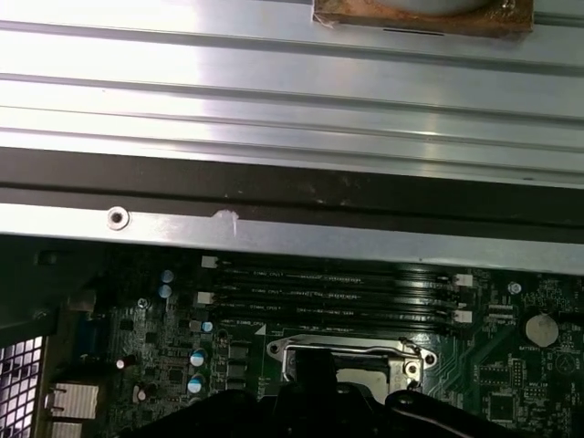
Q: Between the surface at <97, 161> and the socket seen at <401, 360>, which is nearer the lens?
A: surface at <97, 161>
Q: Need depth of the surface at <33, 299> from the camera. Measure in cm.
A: 14.4
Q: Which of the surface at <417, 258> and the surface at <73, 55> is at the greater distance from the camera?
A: surface at <73, 55>
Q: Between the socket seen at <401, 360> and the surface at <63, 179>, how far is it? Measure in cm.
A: 20.0
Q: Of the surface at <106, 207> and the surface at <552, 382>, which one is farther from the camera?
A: surface at <552, 382>
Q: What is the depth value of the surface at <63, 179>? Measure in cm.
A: 7.6
